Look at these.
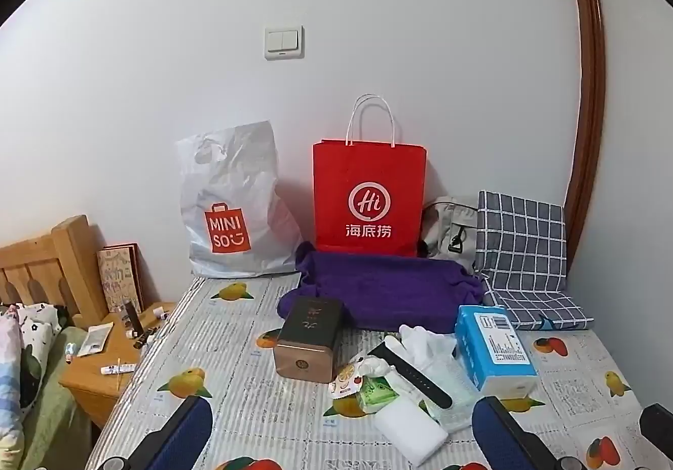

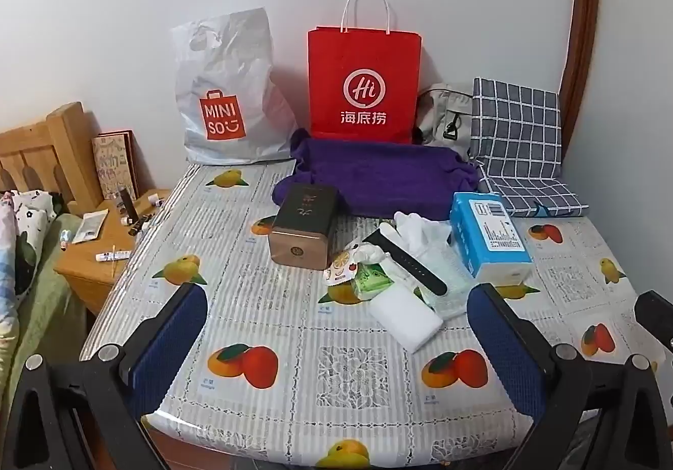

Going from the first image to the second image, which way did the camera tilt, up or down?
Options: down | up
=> down
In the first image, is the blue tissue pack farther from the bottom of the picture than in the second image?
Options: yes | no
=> no
